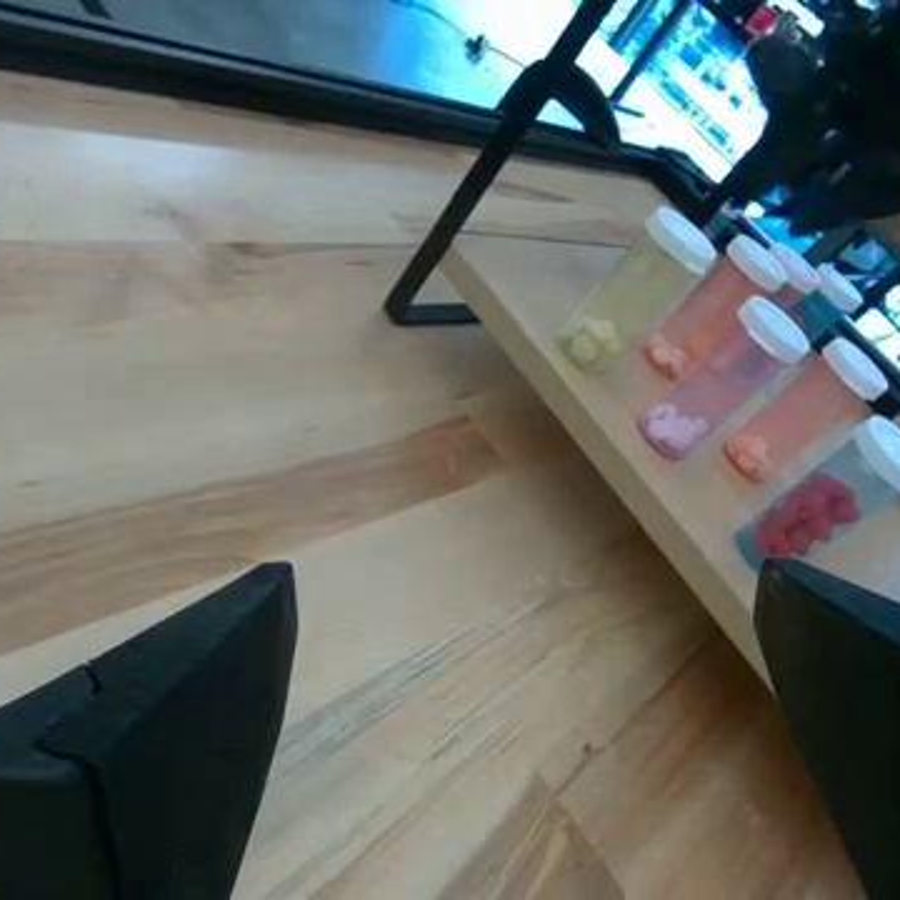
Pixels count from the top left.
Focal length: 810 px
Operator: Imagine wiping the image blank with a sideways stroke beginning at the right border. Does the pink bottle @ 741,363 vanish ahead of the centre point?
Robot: yes
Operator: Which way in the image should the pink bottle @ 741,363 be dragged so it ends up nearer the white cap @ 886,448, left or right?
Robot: right
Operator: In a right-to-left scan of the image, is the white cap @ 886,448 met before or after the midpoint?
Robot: before
